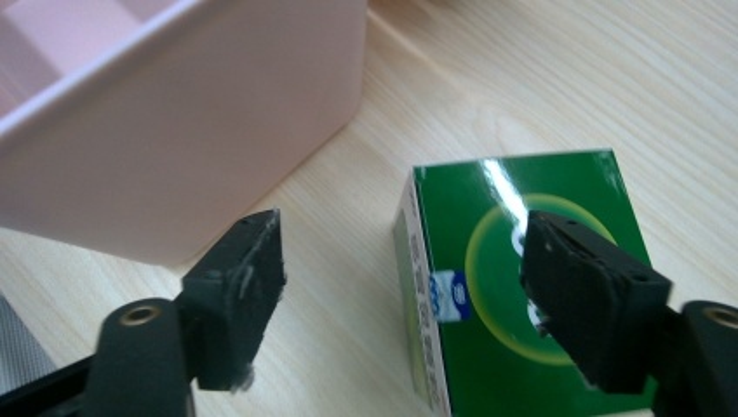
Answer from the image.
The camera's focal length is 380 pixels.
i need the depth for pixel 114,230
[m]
0.131 meters
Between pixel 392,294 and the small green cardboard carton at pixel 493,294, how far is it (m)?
0.080 meters
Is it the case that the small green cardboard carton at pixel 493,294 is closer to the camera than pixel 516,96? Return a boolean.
true
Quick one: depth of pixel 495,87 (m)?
0.233 meters
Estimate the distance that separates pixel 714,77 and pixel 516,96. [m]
0.133 meters
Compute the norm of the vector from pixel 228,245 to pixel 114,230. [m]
0.080 meters
